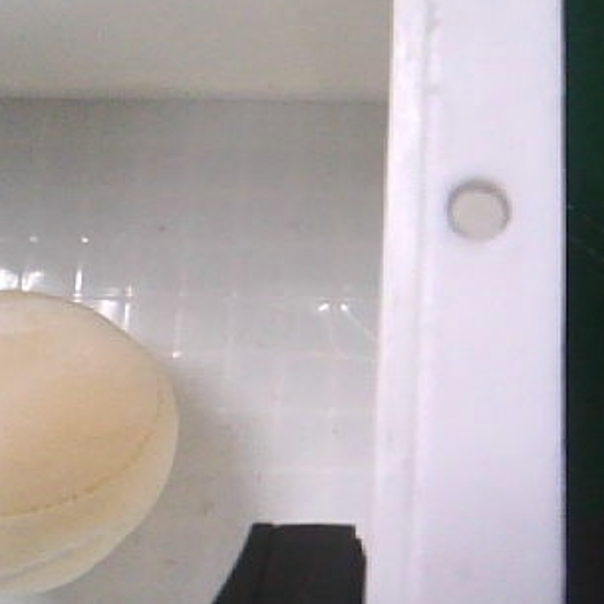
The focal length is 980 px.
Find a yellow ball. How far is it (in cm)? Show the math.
Location: (12, 446)
Edge pixels: (13, 293), (13, 595)
Span in the image = 595 - 293 = 302 px
Real span ≈ 8.2 cm
Distance = focal length · real span / span in the image = 980 · 8.2 / 302 = 26.6 cm
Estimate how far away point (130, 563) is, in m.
0.31
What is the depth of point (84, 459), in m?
0.25
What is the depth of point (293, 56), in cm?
31.4
